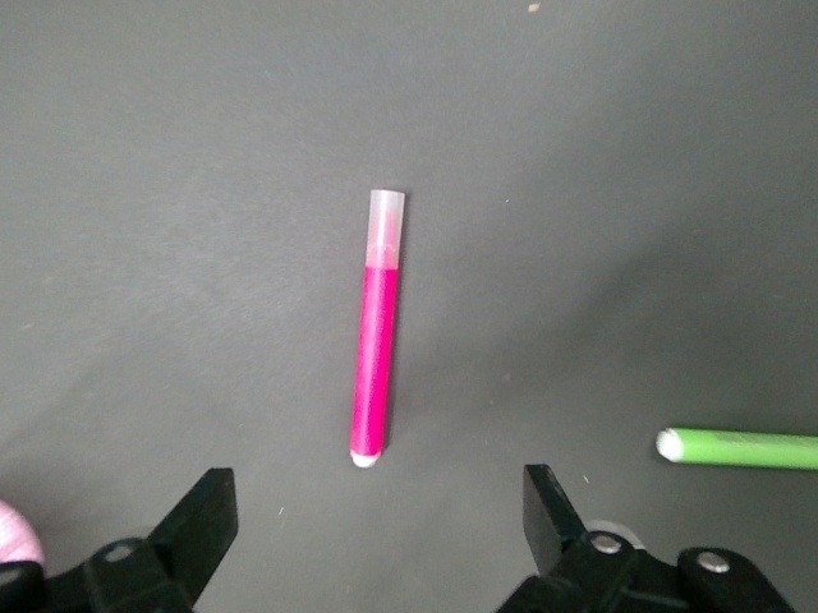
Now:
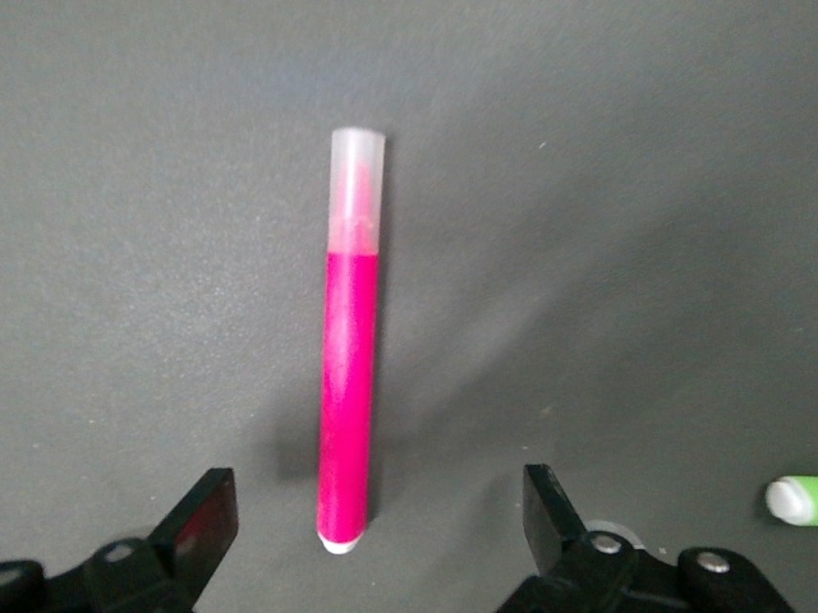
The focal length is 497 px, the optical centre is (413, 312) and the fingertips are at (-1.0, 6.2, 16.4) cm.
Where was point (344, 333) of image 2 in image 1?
[374, 319]
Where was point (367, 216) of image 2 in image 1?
[392, 244]
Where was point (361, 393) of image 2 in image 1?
[384, 360]
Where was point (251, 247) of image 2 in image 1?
[314, 260]
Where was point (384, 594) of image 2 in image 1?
[394, 501]
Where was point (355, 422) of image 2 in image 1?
[379, 378]
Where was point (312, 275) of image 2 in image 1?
[354, 280]
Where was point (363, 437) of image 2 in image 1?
[384, 388]
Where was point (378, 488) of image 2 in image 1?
[391, 424]
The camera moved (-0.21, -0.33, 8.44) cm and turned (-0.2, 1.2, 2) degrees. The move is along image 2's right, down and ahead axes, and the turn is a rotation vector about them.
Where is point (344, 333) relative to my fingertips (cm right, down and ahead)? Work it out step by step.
Match in image 1: (374, 319)
Lens distortion: small
With the camera's turn undone = (374, 319) rotated by (0.2, -1.2, -2) degrees = (364, 319)
Disparity in x = 364 - 344 = 20 px
Pixels from centre = 364 - 413 = -49 px
Depth = (focal length × move right - pixels from centre × move ahead) / disparity = (497 × (-0.21) - (-49) × 8.44) / 20 = (-104.37 - (-413.56)) / 20 = 309.19 / 20 = 15.5 cm
Right of the camera = (x - centre x) × depth / focal length = (344 - 413) × 15.5 / 497 = -2.2 cm
Down from the camera = (y - centre y) × depth / focal length = (333 - 312) × 15.5 / 497 = 0.7 cm
From the fingertips = (right, down, depth) - fingertips = (-2.2, 0.7, 15.5) - (-1.0, 6.2, 16.4) = (-1.2, -5.5, -0.9) cm
Between the fingers? no
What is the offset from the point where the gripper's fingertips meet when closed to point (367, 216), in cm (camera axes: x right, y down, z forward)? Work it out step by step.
Match in image 1: (392, 244)
Lens distortion: small
With the camera's turn undone = (392, 244) rotated by (0.2, -1.2, -2) degrees = (379, 243)
Disparity in y = 243 - 216 = 27 px
Pixels from centre = 243 - 312 = -69 px
Depth = (focal length × move down - pixels from centre × move ahead) / disparity = (497 × (-0.33) - (-69) × 8.44) / 27 = (-164.01 - (-582.36)) / 27 = 418.35 / 27 = 15.5 cm
Right of the camera = (x - centre x) × depth / focal length = (367 - 413) × 15.5 / 497 = -1.4 cm
Down from the camera = (y - centre y) × depth / focal length = (216 - 312) × 15.5 / 497 = -3.0 cm
From the fingertips = (right, down, depth) - fingertips = (-1.4, -3.0, 15.5) - (-1.0, 6.2, 16.4) = (-0.4, -9.2, -0.9) cm
Between the fingers? no
